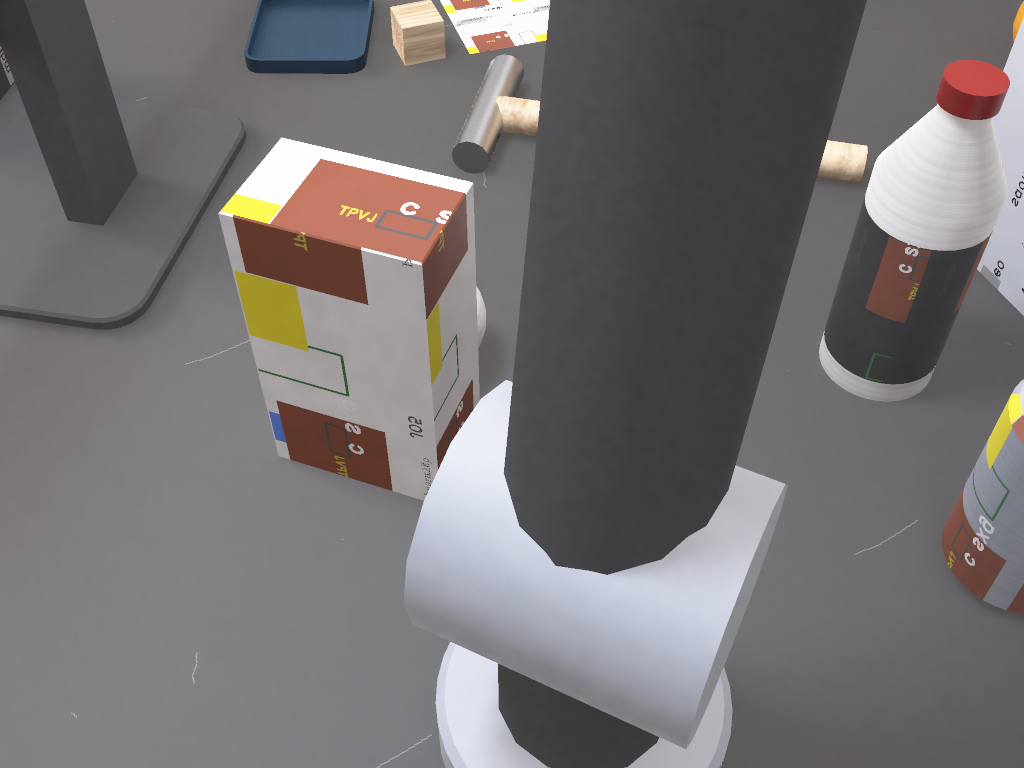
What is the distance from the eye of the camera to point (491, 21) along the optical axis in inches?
36.05

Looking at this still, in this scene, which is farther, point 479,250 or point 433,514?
point 479,250

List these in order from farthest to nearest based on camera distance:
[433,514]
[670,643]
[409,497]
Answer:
[409,497] → [433,514] → [670,643]

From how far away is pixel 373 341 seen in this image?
51.5 cm

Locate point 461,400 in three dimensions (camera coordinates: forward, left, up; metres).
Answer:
(0.580, 0.026, -0.009)

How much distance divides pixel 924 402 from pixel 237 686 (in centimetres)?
40.7

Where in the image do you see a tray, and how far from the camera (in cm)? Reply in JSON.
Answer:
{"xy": [309, 36], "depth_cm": 89.5}

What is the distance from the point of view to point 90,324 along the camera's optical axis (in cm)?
67.8

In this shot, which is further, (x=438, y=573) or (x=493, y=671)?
(x=493, y=671)

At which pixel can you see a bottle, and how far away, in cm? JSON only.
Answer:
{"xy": [919, 240], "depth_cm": 55.9}

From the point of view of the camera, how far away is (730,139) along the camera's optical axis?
261mm

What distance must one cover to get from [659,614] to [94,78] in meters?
0.527

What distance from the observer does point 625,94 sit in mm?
259

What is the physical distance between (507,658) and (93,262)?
1.463ft

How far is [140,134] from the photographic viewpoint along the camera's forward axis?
797mm

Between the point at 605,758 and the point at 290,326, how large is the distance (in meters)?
0.240

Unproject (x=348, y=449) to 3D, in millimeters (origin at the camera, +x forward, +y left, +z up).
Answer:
(588, 86, -34)

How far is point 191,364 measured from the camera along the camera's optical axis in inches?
26.16

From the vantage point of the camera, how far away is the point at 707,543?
1.168 ft
